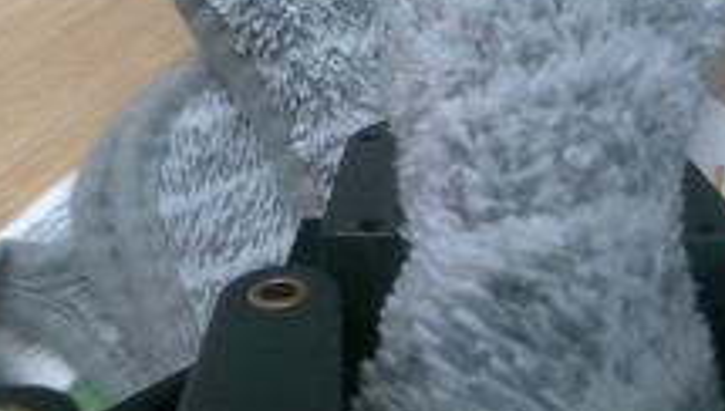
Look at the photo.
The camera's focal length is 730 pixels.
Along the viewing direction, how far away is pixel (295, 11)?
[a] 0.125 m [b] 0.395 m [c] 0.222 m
a
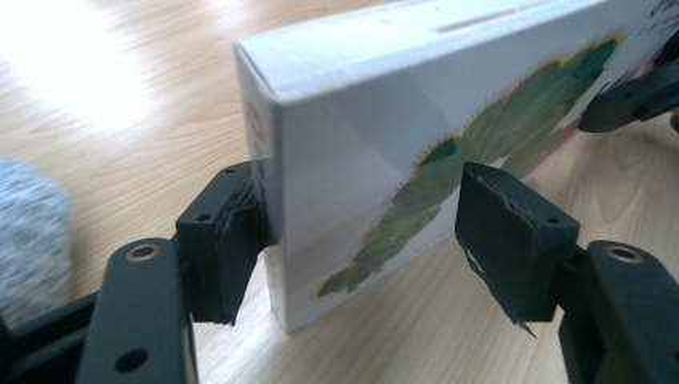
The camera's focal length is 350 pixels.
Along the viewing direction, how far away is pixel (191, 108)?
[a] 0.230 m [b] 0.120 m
a
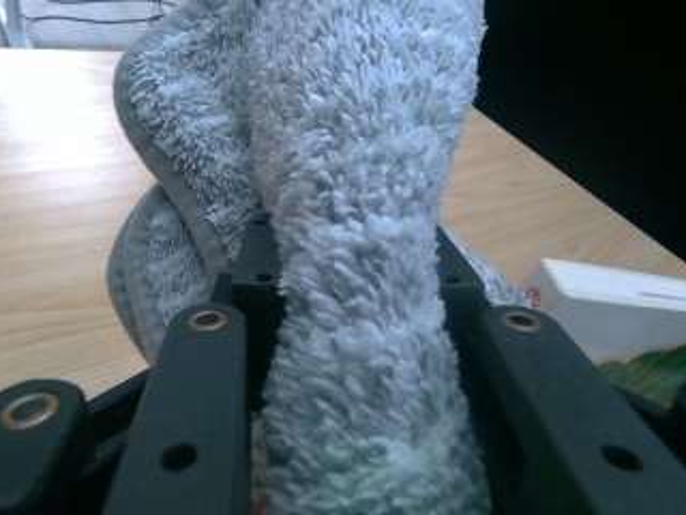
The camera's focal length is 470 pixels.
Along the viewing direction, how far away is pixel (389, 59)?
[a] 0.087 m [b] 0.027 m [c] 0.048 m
a
